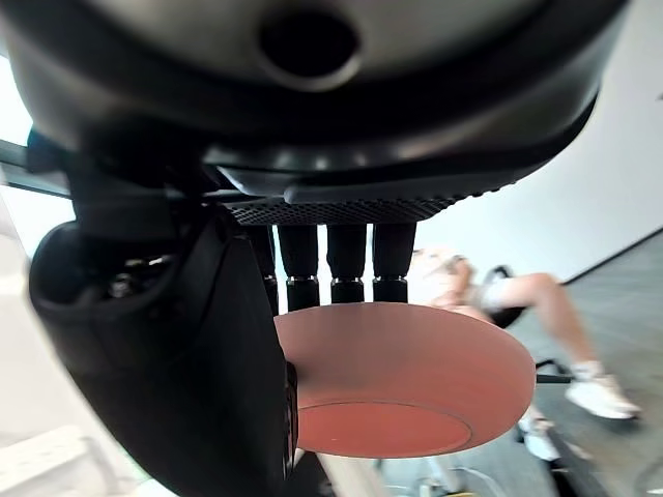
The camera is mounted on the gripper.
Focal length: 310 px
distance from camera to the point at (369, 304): 12 cm
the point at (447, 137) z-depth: 5 cm
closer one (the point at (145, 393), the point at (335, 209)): the point at (145, 393)
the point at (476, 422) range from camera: 13 cm
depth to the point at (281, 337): 12 cm
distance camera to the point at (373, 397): 12 cm
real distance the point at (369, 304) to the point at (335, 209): 5 cm
